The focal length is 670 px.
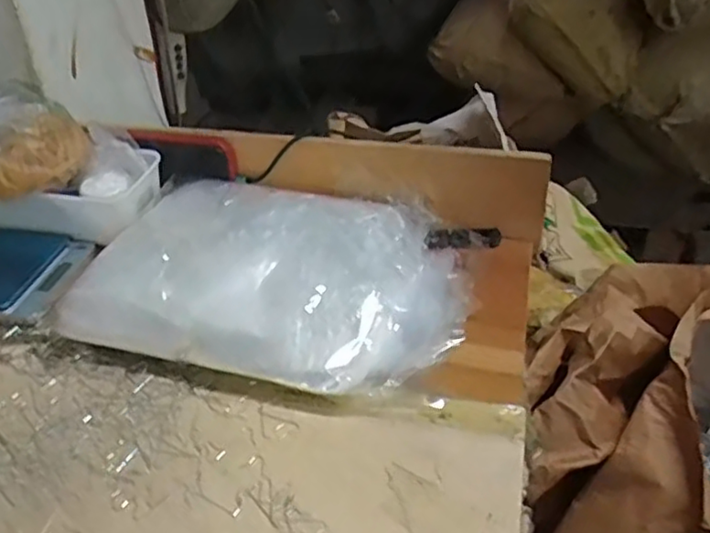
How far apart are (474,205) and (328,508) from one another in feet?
0.990

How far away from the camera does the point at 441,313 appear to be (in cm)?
51.8

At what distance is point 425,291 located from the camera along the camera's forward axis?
0.525 metres

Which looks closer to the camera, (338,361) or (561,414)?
(338,361)

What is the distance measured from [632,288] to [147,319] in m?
0.422

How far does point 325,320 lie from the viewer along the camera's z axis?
476 millimetres

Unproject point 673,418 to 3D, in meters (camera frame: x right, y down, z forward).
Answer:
(0.245, 0.117, 0.511)

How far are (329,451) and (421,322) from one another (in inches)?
4.75

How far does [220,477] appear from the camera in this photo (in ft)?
1.408

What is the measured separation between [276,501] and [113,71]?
547 mm

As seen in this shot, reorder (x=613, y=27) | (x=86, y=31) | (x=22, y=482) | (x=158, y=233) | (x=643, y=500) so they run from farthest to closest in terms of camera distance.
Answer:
(x=613, y=27)
(x=86, y=31)
(x=158, y=233)
(x=643, y=500)
(x=22, y=482)

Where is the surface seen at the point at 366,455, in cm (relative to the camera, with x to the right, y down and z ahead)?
(0.8, 12.3, 43.7)

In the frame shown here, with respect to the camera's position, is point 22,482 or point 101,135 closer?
point 22,482

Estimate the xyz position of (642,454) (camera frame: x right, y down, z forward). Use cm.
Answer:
(22.1, 14.4, 51.1)

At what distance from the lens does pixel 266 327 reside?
478 mm

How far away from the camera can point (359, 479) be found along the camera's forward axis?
1.390 feet

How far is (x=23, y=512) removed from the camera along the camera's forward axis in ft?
1.367

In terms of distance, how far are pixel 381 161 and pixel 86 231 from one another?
27.6 centimetres

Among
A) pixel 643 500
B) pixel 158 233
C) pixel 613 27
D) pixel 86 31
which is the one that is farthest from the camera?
pixel 613 27

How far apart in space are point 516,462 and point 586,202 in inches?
19.31

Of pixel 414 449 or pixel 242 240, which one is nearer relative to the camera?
pixel 414 449

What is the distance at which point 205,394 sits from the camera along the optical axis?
48.6 cm

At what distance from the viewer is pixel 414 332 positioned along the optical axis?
19.46 inches
